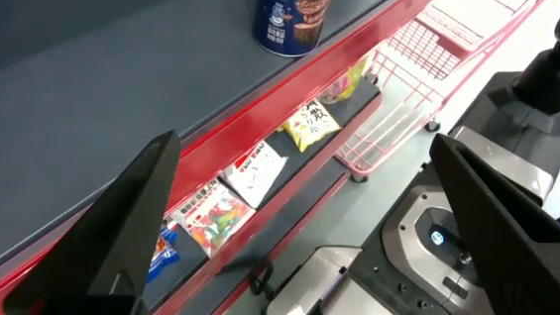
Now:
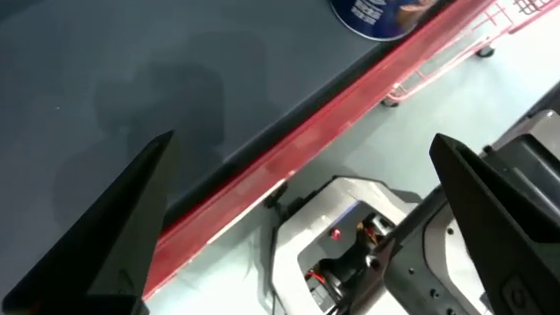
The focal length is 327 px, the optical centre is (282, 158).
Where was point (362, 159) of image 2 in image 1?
[343, 234]
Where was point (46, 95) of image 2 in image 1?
[50, 96]
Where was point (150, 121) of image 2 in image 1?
[125, 108]
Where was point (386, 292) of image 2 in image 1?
[350, 282]
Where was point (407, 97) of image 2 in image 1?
[374, 170]
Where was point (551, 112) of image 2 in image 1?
[463, 127]
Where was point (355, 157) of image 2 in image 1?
[336, 232]
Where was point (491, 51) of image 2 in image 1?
[437, 125]
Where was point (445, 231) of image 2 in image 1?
[398, 228]
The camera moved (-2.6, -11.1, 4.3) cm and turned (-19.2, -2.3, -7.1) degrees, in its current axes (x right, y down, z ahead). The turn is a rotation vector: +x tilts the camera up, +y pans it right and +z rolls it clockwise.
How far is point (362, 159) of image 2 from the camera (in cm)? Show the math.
In image 1: (343, 234)
Lens distortion: small
With the camera's turn undone = (343, 234) rotated by (19.2, 2.3, 7.1) degrees = (352, 131)
Disparity in y = 131 - 159 = -28 px
Pixels from centre = 131 - 158 = -27 px
Depth = (focal length · move down - pixels from centre · move ahead) / disparity = (327 · (-11.1) - (-27) · 4.3) / (-28) = (-3629.7 - (-116.1)) / (-28) = -3513.6 / (-28) = 125.5 cm
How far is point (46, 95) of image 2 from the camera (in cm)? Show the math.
In image 1: (50, 96)
Lens distortion: small
With the camera's turn undone = (50, 96) rotated by (19.2, 2.3, 7.1) degrees = (55, -59)
Disparity in y = -59 - 95 = -154 px
Pixels from centre = -59 - 158 = -217 px
Depth = (focal length · move down - pixels from centre · move ahead) / disparity = (327 · (-11.1) - (-217) · 4.3) / (-154) = (-3629.7 - (-933.1)) / (-154) = -2696.6 / (-154) = 17.5 cm
